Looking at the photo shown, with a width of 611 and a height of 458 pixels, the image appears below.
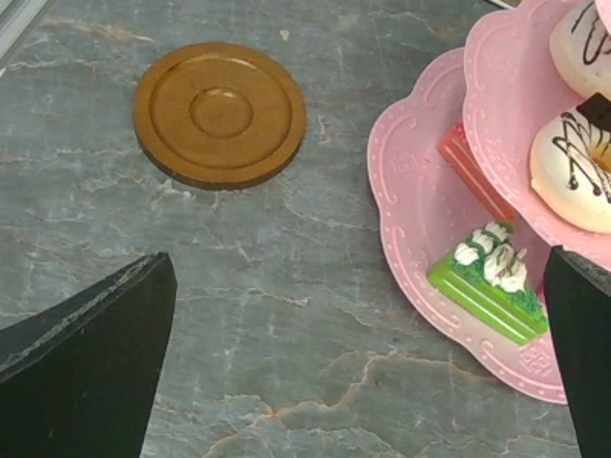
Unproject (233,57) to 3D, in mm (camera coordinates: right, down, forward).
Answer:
(-48, -117, 449)

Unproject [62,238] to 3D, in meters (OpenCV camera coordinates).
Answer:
(-0.136, 0.005, 0.389)

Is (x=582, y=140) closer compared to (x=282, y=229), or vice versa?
(x=582, y=140)

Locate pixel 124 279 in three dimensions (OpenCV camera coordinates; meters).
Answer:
(-0.032, 0.009, 0.125)

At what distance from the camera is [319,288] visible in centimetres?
39.8

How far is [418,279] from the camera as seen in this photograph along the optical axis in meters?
0.396

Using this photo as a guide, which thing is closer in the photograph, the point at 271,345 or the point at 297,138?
the point at 271,345

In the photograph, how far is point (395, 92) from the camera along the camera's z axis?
470 millimetres

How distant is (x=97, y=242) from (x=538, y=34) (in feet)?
0.924

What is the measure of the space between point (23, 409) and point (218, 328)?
29.6 centimetres

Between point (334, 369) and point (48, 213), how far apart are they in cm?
18.6

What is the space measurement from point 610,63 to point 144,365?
29.7 cm

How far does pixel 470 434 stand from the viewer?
0.374 metres

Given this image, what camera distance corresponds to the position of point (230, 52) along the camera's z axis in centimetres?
45.0

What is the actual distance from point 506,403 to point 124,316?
31.6 cm

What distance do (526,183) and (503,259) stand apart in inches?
2.58

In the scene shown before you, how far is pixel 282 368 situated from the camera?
37.5cm

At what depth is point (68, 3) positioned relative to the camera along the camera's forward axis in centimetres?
45.9

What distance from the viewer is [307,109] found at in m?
0.452

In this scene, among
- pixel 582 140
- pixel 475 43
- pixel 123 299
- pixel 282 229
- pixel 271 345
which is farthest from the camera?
pixel 282 229

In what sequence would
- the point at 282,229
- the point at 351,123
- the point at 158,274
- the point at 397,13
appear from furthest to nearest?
the point at 397,13 → the point at 351,123 → the point at 282,229 → the point at 158,274

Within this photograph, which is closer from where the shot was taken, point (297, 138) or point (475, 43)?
point (475, 43)

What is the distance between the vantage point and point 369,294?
0.401 meters
